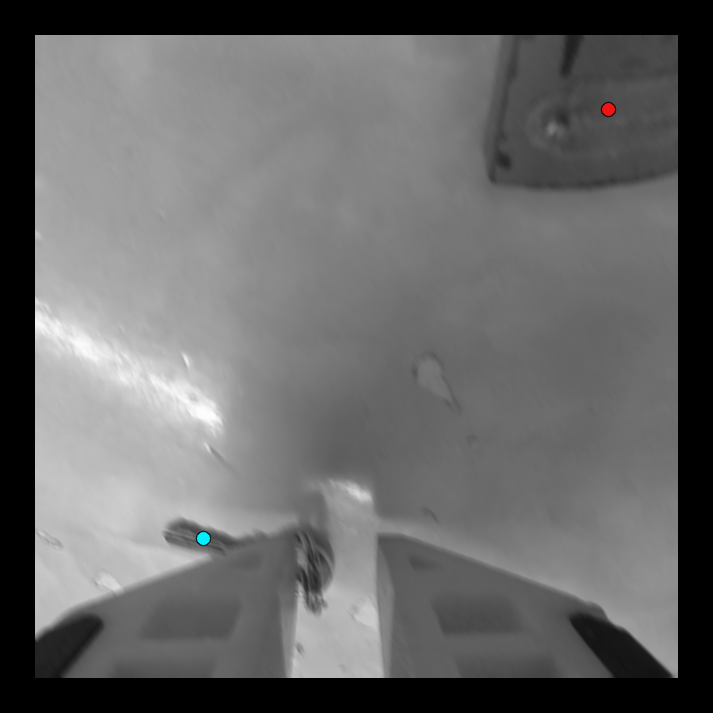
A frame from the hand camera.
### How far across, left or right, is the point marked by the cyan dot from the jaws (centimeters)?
Left 2.7 centimeters.

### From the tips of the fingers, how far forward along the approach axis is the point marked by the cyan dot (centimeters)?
1.2 centimeters.

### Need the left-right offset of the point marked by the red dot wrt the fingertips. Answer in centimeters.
Right 3.3 centimeters.

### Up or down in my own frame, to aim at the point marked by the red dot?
Up.

